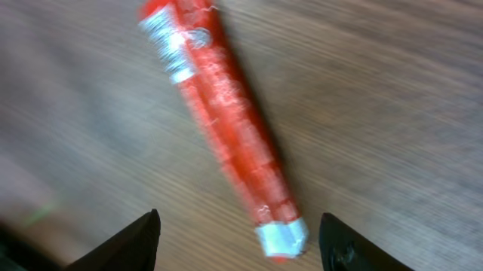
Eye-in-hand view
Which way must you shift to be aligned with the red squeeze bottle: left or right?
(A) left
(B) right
(A)
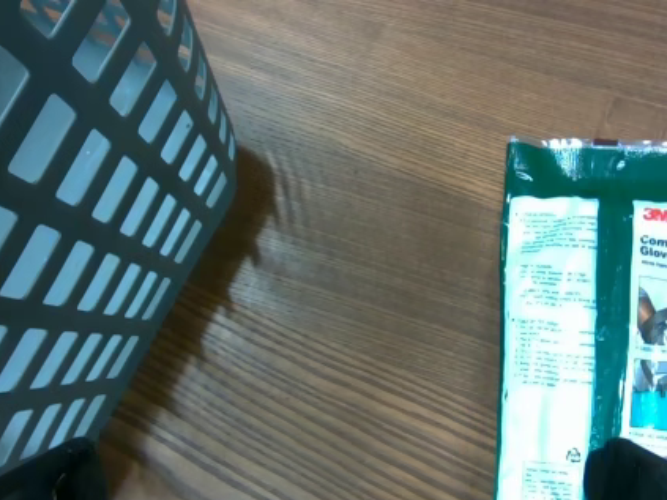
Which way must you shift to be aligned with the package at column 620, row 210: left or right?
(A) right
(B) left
(A)
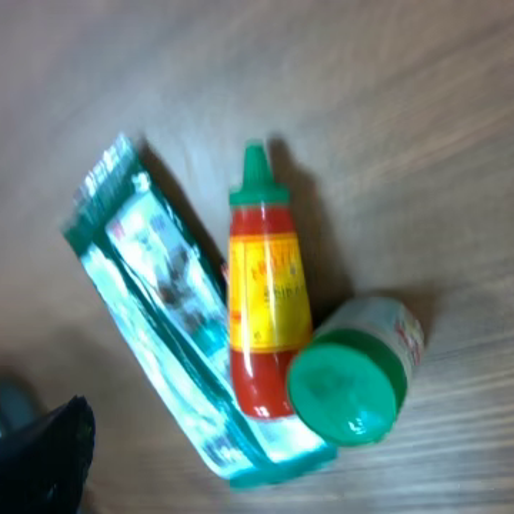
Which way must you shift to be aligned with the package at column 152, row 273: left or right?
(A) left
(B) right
(A)
